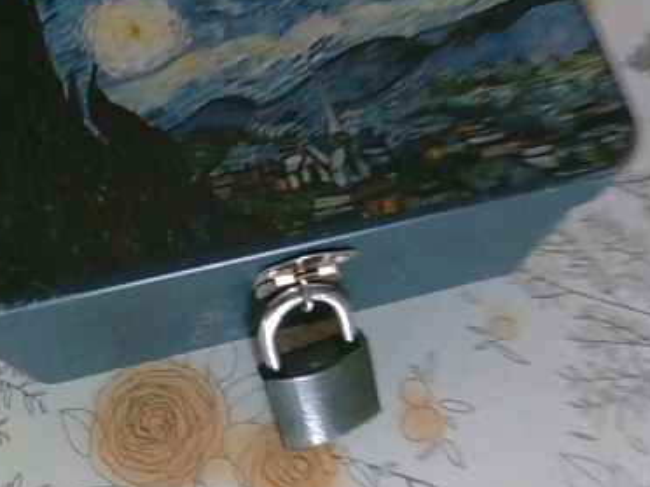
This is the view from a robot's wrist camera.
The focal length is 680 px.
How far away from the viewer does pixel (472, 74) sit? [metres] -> 0.168 metres.
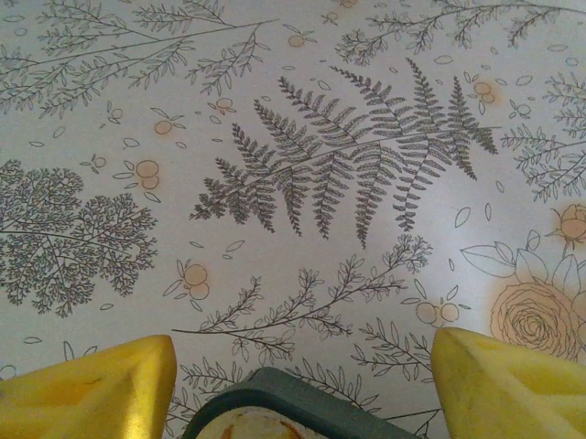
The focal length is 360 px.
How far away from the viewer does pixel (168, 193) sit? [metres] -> 0.174 metres.
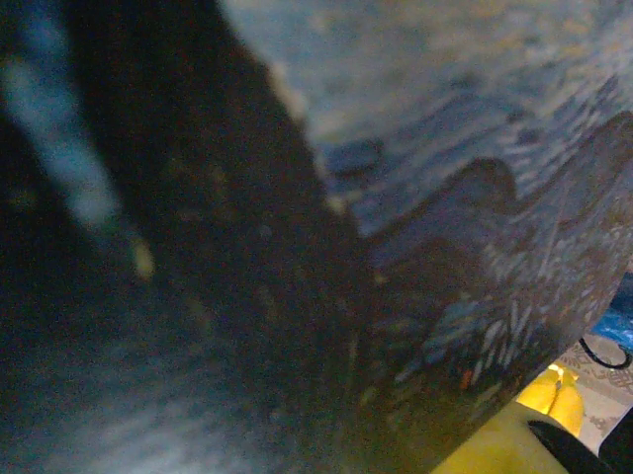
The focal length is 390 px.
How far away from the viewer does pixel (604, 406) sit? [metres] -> 0.515 metres.
